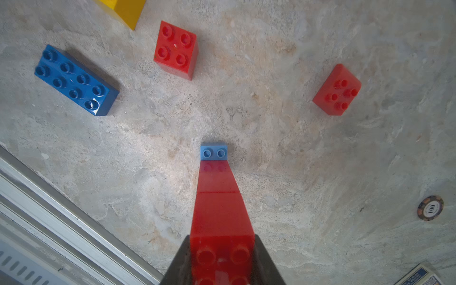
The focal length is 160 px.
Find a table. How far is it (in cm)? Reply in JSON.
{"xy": [308, 152], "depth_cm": 21.8}
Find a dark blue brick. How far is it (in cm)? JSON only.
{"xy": [76, 80], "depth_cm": 15.7}
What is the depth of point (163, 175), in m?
0.209
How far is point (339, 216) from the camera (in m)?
0.245
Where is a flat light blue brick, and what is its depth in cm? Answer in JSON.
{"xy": [213, 151], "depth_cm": 18.8}
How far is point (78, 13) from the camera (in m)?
0.164
